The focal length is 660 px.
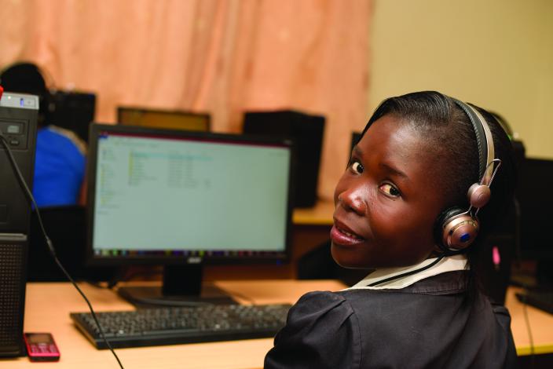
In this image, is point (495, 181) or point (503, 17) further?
point (503, 17)

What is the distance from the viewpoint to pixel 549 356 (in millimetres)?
1863

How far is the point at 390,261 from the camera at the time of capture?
0.96 meters

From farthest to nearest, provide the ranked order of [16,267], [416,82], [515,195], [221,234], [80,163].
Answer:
1. [416,82]
2. [80,163]
3. [515,195]
4. [221,234]
5. [16,267]

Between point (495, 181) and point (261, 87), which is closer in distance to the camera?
point (495, 181)

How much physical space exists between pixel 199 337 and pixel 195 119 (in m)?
1.54

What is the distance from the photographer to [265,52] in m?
3.17

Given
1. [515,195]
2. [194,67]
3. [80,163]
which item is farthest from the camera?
[194,67]

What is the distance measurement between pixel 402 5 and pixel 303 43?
2.11 feet

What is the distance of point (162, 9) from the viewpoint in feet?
9.53

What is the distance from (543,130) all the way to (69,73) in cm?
264

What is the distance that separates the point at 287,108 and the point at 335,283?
1206 millimetres

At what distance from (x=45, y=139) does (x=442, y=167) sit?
5.86ft

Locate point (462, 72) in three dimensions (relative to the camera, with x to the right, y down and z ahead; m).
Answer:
(1.02, -0.62, 3.65)

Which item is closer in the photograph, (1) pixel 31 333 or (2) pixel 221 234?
(1) pixel 31 333

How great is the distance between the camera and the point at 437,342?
0.91m

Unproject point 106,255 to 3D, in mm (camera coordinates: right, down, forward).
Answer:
(-398, 166, 1547)

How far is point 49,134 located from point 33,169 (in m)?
1.24

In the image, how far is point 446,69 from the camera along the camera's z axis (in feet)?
11.8

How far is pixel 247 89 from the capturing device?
316 centimetres

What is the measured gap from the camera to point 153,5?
9.48 ft

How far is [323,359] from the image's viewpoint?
2.87 ft

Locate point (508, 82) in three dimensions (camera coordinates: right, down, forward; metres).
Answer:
(1.33, -0.58, 3.78)
